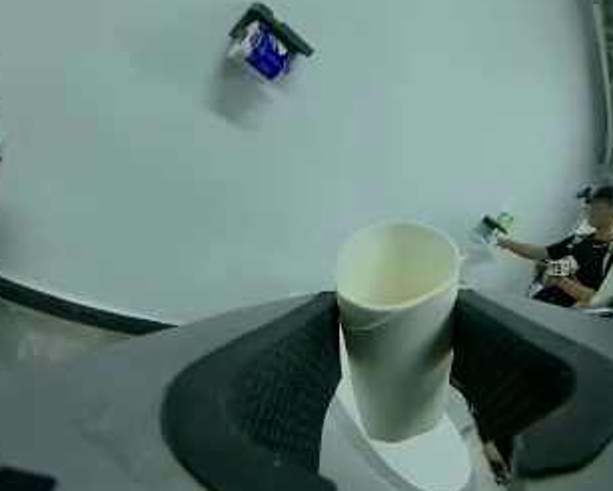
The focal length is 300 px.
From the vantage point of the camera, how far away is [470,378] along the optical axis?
0.297 feet

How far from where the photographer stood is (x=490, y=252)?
2.095 m

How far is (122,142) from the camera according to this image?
703 mm

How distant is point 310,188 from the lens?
1.010 meters

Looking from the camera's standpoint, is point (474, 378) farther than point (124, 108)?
No

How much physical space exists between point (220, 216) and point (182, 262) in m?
0.205

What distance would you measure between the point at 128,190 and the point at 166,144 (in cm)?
16.6

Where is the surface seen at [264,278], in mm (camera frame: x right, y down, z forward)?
(-157, 124, 1200)

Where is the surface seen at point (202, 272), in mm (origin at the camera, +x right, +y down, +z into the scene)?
(-346, 97, 1066)

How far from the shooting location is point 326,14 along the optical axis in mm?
642

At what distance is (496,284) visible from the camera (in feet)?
8.751

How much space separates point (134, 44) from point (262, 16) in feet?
0.981

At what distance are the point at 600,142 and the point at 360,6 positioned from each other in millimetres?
3413

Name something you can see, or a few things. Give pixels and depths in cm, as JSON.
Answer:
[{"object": "bare cardboard tube", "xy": [398, 296], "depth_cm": 10.7}]

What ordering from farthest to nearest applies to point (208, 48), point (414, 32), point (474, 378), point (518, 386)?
1. point (414, 32)
2. point (208, 48)
3. point (474, 378)
4. point (518, 386)

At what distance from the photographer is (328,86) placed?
2.596 ft

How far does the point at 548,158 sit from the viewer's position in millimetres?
1710

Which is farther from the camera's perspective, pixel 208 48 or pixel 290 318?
pixel 208 48
